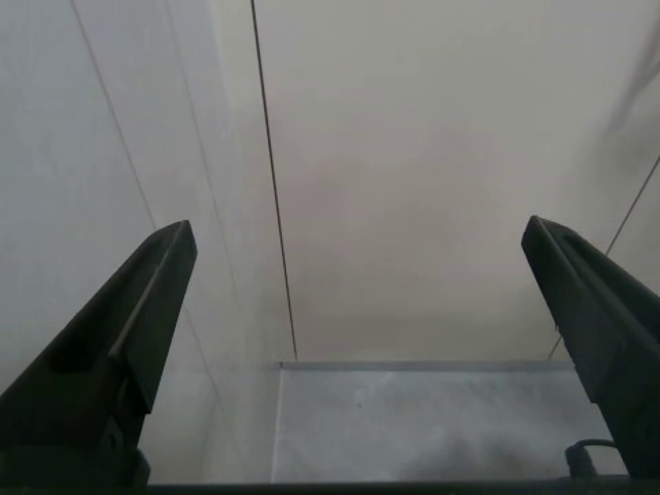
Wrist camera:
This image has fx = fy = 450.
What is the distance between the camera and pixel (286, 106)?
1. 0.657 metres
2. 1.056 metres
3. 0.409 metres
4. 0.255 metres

3

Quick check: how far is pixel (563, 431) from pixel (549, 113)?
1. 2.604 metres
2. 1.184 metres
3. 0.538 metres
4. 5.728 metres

3

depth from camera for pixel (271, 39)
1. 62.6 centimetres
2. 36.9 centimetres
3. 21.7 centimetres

2

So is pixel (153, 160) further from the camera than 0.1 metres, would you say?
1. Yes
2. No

1

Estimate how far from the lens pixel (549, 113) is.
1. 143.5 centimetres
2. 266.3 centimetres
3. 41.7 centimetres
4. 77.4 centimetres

3

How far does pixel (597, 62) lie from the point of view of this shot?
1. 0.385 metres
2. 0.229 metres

1

